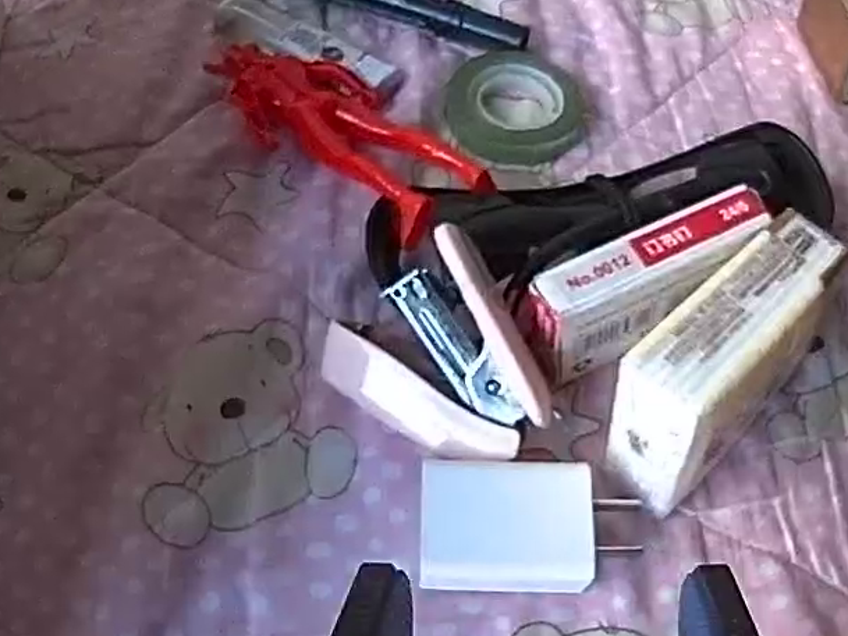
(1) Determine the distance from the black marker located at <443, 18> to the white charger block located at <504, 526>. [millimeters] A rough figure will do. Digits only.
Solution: 200
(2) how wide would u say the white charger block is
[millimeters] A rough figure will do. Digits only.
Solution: 42
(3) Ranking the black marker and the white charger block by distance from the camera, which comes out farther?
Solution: black marker
